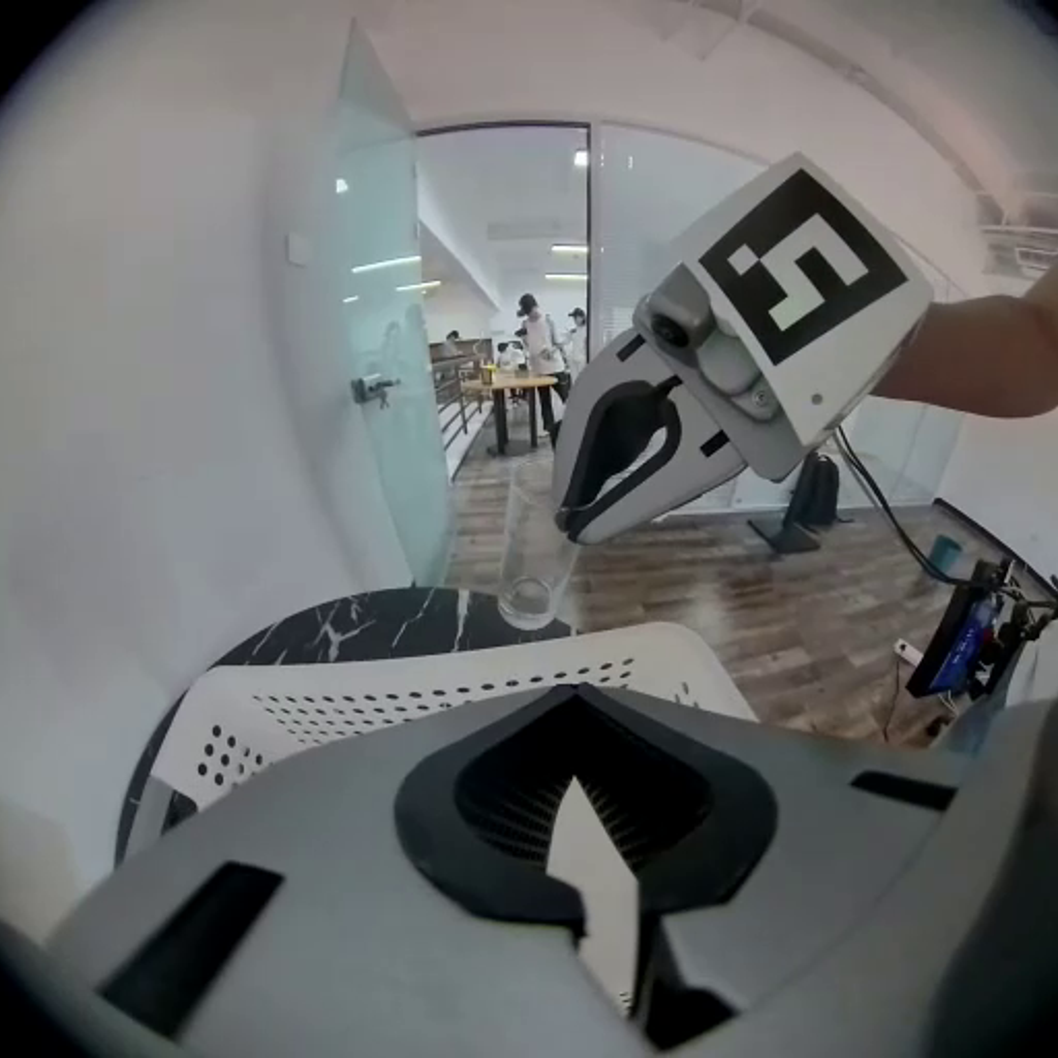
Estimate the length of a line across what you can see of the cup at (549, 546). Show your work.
Physical span ≈ 4.6 cm
Edge pixels: (505, 542), (577, 550)
Span in pixels = √((577 - 505)² + (550 - 542)²) = 72 px
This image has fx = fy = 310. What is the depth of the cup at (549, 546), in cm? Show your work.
Distance from the camera = focal length × physical span / span in pixels = 310 × 4.6 / 72 = 19.8 cm
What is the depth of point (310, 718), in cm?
16.7
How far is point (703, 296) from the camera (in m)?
0.09
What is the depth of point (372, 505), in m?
0.96
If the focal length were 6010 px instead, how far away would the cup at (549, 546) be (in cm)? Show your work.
Distance from the camera = focal length × physical span / span in pixels = 6010 × 4.6 / 72 = 384.0 cm
